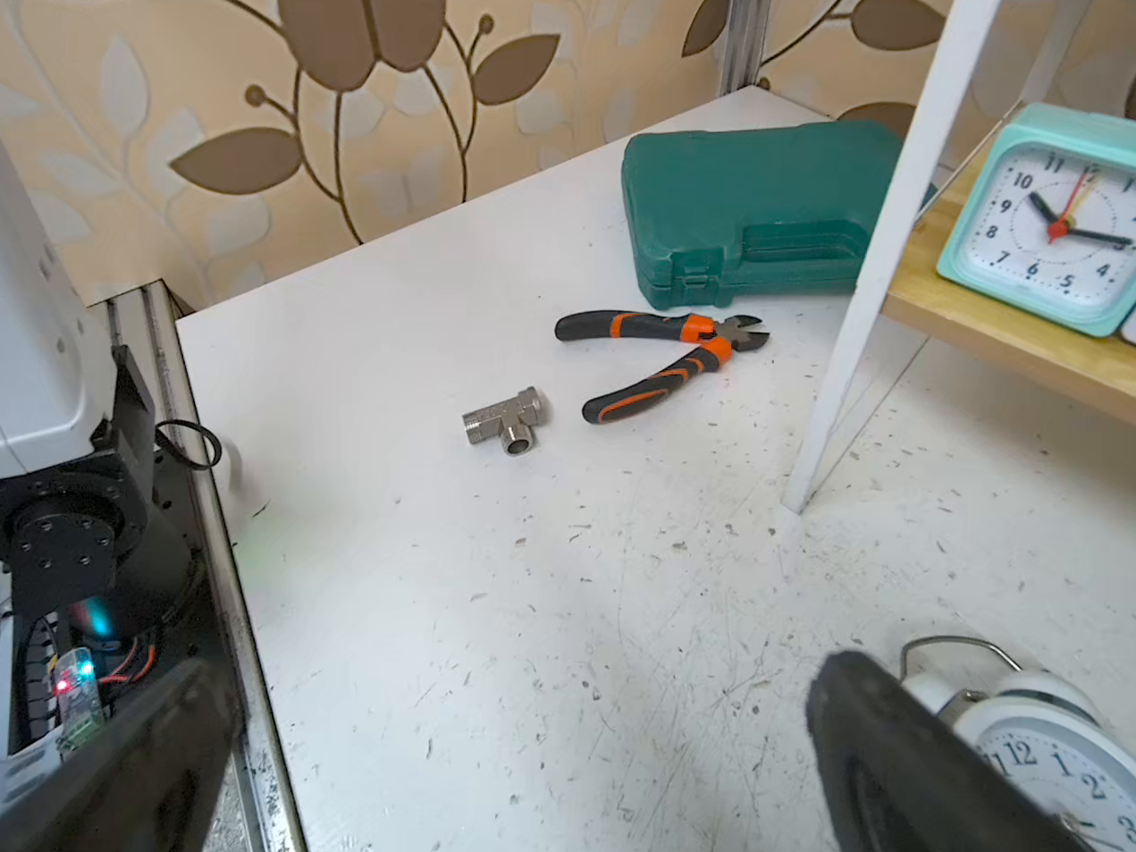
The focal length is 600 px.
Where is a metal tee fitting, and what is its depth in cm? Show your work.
Pixel: (509, 417)
Edges: (472, 443), (541, 413)
Apparent span = sqrt((541 - 472)**2 + (443 - 413)**2) = 75 px
Real span ~ 5.1 cm
Distance from the camera = focal length * real span / apparent span = 600 * 5.1 / 75 = 40.8 cm
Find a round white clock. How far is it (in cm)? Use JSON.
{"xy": [1034, 730], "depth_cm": 24.3}
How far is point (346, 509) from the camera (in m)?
0.390
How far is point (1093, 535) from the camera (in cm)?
33.5
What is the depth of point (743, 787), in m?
0.272
